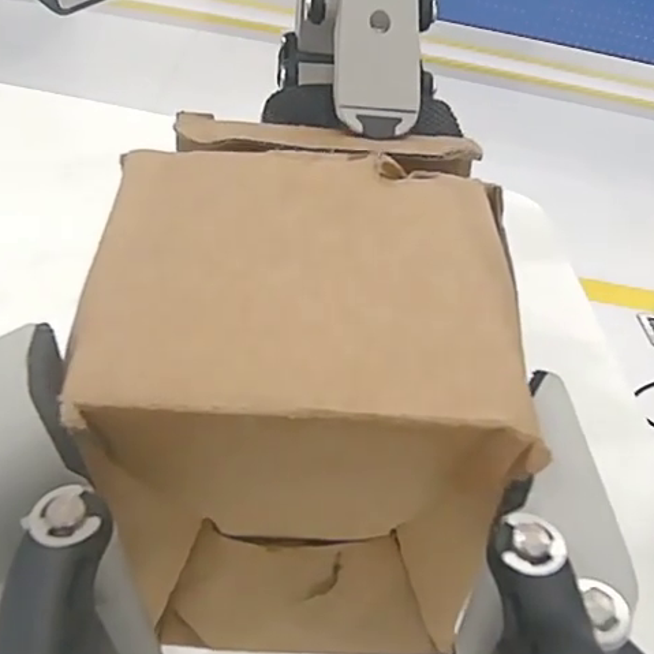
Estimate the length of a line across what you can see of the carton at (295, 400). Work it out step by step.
Physical size ≈ 6.8 cm
Opposite edges: (60, 395), (534, 407)
Size in the image = √((534 − 60)² + (407 − 395)²) = 474 px
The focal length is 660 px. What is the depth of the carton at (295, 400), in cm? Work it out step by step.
Depth = focal length × physical size / size in the image = 660 × 6.8 / 474 = 9.5 cm
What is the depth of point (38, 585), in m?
0.078
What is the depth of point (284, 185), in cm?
12.0
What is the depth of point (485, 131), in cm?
236.6
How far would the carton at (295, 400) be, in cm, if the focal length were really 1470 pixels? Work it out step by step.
Depth = focal length × physical size / size in the image = 1470 × 6.8 / 474 = 21.1 cm
